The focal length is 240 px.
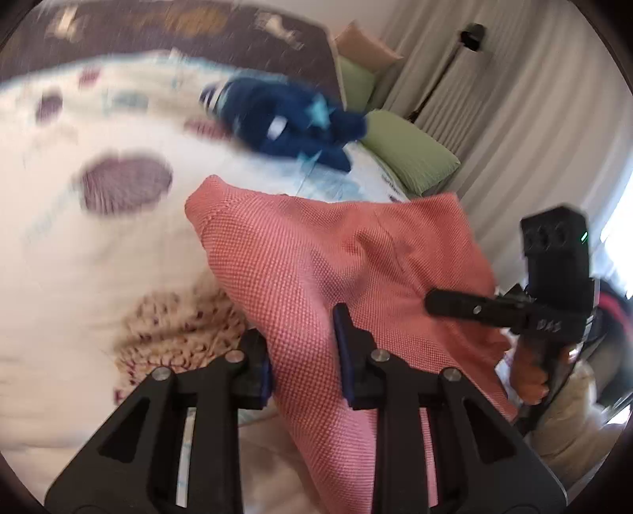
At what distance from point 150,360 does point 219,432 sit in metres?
0.079

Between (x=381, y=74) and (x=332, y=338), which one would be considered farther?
(x=381, y=74)

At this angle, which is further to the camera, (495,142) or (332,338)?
(495,142)

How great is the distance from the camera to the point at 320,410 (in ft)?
0.263

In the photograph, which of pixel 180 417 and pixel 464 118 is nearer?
pixel 180 417

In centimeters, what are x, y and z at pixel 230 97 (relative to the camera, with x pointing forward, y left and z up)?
(30.1, 11.4, 22.9)

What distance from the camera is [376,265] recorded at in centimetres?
15.8

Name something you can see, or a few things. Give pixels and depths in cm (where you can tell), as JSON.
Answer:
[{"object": "crumpled dark blue garment", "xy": [285, 119], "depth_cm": 28.1}, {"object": "salmon-pink knit garment", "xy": [317, 257]}, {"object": "white patterned quilt", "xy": [99, 257], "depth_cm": 12.1}]

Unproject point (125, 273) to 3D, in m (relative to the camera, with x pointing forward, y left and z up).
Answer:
(0.124, 0.115, -0.015)

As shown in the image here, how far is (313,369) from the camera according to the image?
3.35 inches

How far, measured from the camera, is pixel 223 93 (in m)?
0.326

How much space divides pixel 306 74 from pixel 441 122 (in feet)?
2.365

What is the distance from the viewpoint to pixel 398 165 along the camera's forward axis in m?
0.941

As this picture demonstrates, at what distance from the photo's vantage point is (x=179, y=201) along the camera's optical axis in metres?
0.189

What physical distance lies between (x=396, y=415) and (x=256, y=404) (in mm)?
43

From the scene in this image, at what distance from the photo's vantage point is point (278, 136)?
293 mm

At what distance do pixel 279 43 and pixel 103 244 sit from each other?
1082mm

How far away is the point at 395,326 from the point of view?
14.0 centimetres
